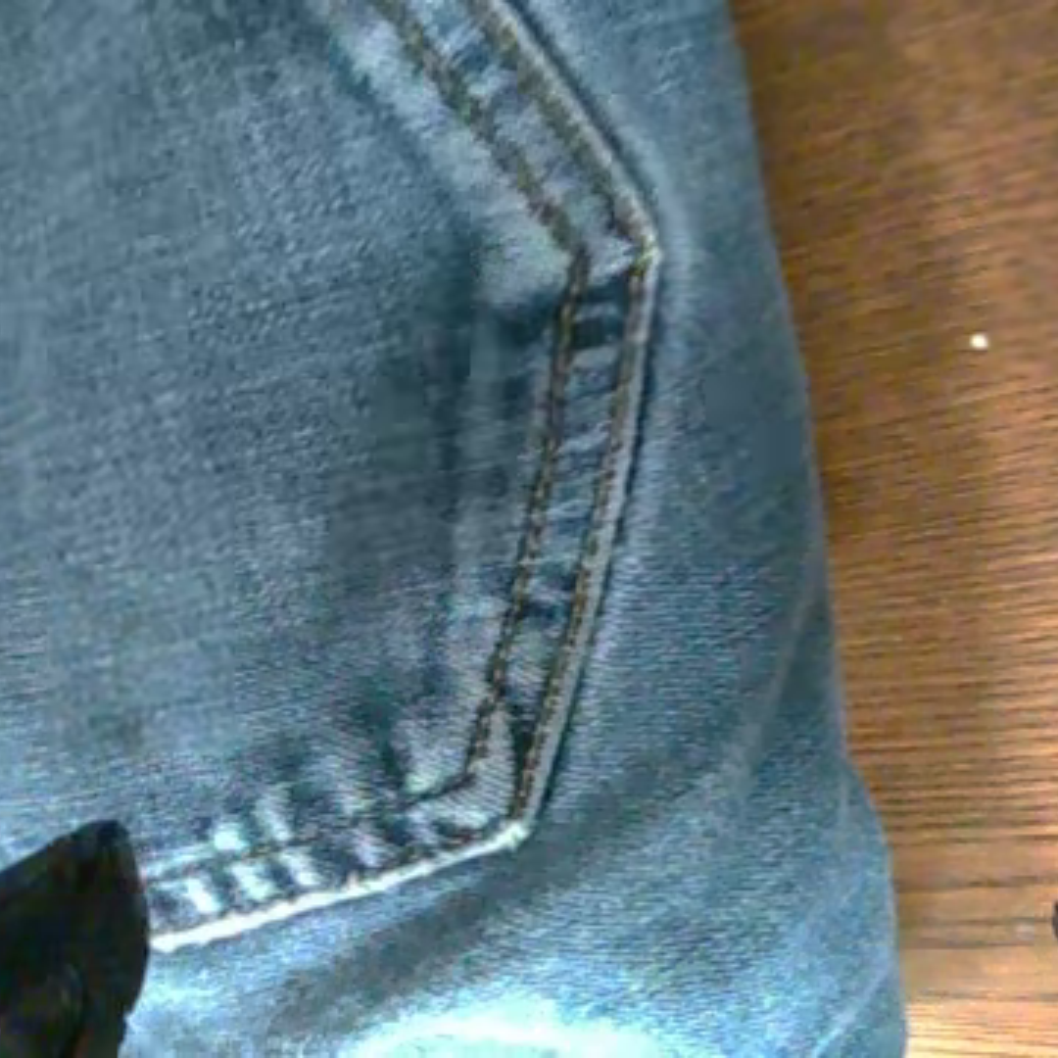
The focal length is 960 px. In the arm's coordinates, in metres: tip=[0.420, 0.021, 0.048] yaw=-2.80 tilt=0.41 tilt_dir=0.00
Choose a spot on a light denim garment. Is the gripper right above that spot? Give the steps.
Light denim garment: at (248, 515)
Going straight down, the gripper lands at: (635, 820)
Error right in the image ≈ -0.046 m
Error up in the image ≈ 0.030 m
Image right, in the arm's axes = (cos(yaw), sin(yaw)) = (cos(-2.80), sin(-2.80)) = (-0.942, -0.335)
Image up, in the arm's axes = (-sin(yaw), cos(yaw)) = (0.335, -0.942)
Move = error right × image right + error up × image up = -0.046 × (-0.942, -0.335) + 0.030 × (0.335, -0.942) = (0.053, -0.013) m
Target = tip + move = (0.420, 0.021) + (0.053, -0.013) = (0.473, 0.008) m
Distance to move = √(0.053² + (-0.013)²) = 0.055 m
Lined up (within 0.02 m)? 0.055 ≥ 0.02, so no
